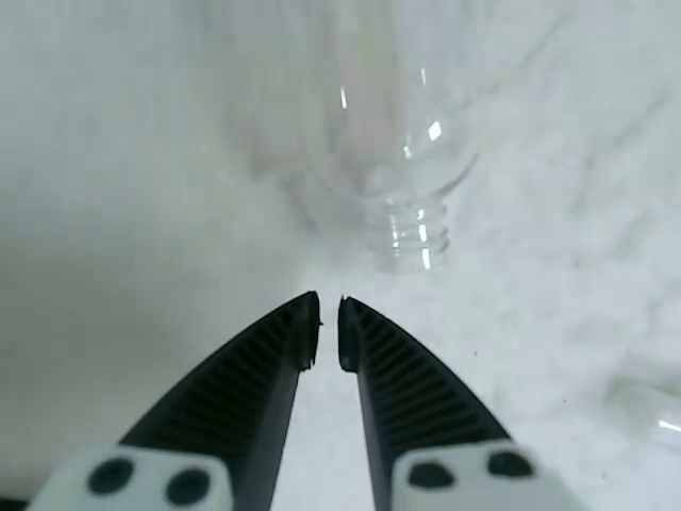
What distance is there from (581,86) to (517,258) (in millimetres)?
56

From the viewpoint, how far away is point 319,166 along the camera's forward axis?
0.143 meters

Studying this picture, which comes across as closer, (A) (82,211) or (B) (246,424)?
(B) (246,424)

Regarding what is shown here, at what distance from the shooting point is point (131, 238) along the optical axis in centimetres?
13.9

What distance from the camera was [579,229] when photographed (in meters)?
0.157

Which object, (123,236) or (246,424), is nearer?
(246,424)

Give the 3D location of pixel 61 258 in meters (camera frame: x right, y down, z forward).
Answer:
(-0.082, 0.001, 0.137)

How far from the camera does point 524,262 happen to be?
156 mm

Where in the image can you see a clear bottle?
[396,160]

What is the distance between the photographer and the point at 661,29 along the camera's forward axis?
0.150 metres

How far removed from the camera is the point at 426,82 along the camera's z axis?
0.467 ft

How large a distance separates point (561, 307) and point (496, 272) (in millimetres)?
26

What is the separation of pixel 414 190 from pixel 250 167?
5.0 cm

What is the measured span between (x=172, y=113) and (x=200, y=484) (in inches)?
3.95

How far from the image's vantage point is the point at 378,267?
0.150m

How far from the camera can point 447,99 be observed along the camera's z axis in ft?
0.473

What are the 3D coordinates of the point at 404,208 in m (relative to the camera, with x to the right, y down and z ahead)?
(0.017, -0.015, 0.147)

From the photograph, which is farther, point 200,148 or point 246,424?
point 200,148
